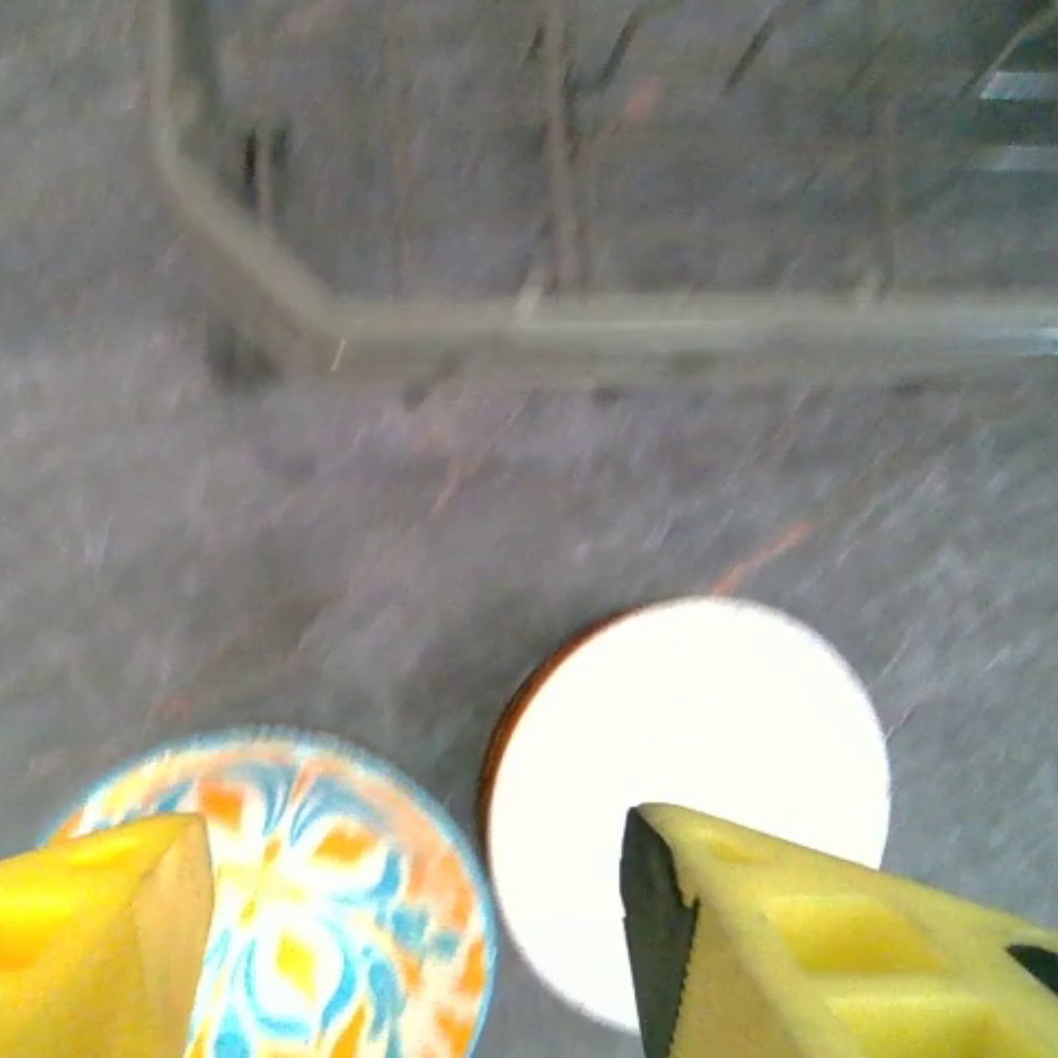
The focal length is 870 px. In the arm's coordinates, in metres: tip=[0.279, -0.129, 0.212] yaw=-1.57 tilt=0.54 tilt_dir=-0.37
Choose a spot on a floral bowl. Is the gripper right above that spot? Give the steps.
Floral bowl: pixel (307, 884)
Where the gripper would land: (296, 663)
Error right in the picture: about 0.000 m
Error up in the picture: about -0.061 m
Picture right, in the arm's axes = (cos(yaw), sin(yaw)) = (cos(-1.57), sin(-1.57)) = (0.001, -1.000)
Picture up, in the arm's axes = (-sin(yaw), cos(yaw)) = (1.000, 0.001)
Move = error right * picture right + error up * picture up = 0.000 * (0.001, -1.000) + (-0.061) * (1.000, 0.001) = (-0.061, 0.000) m
New position = tip + move = (0.279, -0.129) + (-0.061, 0.000) = (0.218, -0.129) m
Distance to move = sqrt((-0.061)^2 + 0.000^2) = 0.061 m
Lined up (within 0.02 m)? 0.061 >= 0.02, so no
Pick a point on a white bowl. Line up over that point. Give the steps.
White bowl: pixel (691, 772)
Where the gripper would land: (296, 663)
Error right in the picture: about 0.107 m
Error up in the picture: about -0.028 m
Picture right, in the arm's axes = (cos(yaw), sin(yaw)) = (cos(-1.57), sin(-1.57)) = (0.001, -1.000)
Picture up, in the arm's axes = (-sin(yaw), cos(yaw)) = (1.000, 0.001)
Move = error right * picture right + error up * picture up = 0.107 * (0.001, -1.000) + (-0.028) * (1.000, 0.001) = (-0.028, -0.107) m
New position = tip + move = (0.279, -0.129) + (-0.028, -0.107) = (0.251, -0.236) m
Distance to move = sqrt((-0.028)^2 + (-0.107)^2) = 0.111 m
Lined up before moving (within 0.02 m)? 0.111 >= 0.02, so no
